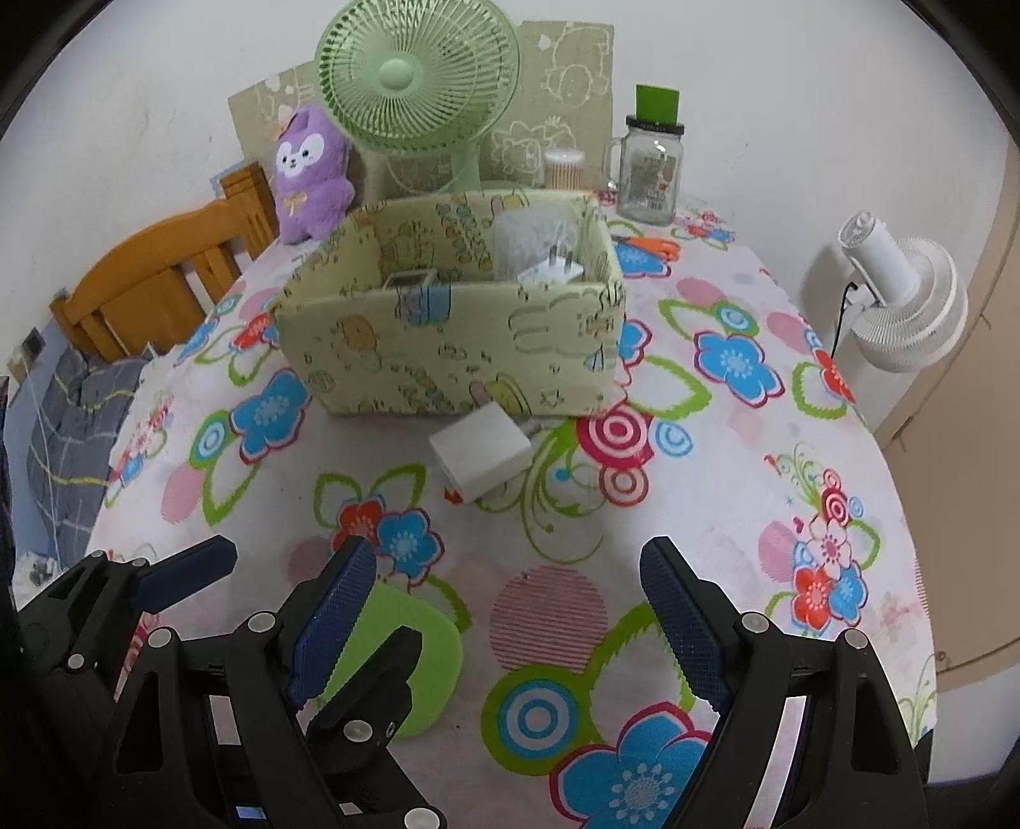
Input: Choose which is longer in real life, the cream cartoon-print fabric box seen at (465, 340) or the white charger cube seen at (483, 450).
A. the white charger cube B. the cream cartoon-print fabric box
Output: B.
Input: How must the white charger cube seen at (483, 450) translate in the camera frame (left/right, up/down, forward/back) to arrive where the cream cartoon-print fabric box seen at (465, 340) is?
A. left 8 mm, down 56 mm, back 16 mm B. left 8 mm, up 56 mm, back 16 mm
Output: B.
